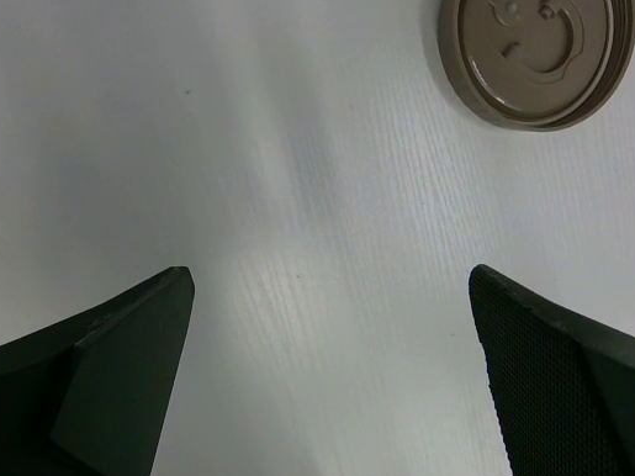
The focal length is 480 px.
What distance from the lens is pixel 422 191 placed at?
275 millimetres

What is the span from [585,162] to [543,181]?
1.27 inches

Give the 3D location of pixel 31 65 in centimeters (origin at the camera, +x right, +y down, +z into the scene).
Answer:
(-13.2, -7.9, 21.9)

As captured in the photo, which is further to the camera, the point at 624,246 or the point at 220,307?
the point at 624,246

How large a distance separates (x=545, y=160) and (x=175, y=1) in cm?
22.7

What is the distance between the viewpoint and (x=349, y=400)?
0.951 feet

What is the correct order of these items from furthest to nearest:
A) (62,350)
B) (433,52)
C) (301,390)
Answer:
(301,390), (433,52), (62,350)

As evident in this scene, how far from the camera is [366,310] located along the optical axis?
0.922 ft

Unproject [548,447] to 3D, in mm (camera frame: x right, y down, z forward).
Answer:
(46, 41, 96)

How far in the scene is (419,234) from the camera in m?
0.28

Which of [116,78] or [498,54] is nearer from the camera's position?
[116,78]

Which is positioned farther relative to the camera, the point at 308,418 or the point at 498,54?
the point at 308,418

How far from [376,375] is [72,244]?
0.600 feet

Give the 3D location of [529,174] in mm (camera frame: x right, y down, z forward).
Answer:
(129, -39, 288)

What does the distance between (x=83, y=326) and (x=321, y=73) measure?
190 millimetres

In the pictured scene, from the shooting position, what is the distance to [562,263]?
1.004 feet

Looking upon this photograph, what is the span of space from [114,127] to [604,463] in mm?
230

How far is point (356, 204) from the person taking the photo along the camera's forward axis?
26.7 centimetres

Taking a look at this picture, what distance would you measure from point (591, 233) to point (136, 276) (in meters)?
0.28

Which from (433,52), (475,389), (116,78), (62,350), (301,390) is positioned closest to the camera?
(62,350)

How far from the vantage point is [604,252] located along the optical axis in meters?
0.31

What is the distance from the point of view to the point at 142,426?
0.379 ft

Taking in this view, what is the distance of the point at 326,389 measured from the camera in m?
0.28
